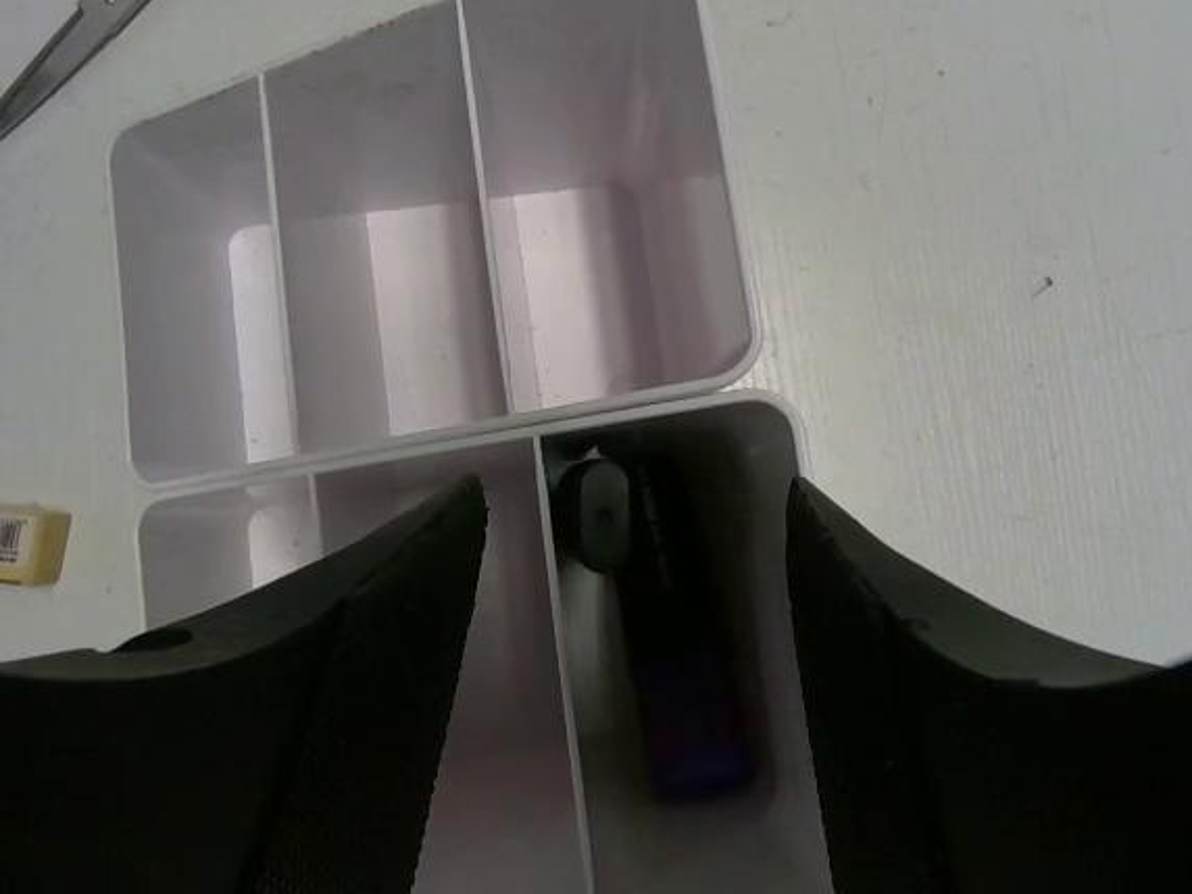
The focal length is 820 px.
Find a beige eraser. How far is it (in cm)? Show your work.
Location: (34, 534)
Opposite edges: (35, 507), (35, 584)
Size in pixels = 584 − 507 = 77 px
Physical size ≈ 2.4 cm
Depth = focal length × physical size ÷ size in pixels = 820 × 2.4 ÷ 77 = 25.6 cm
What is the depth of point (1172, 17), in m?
0.32
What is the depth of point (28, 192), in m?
0.27
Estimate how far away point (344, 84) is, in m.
0.20
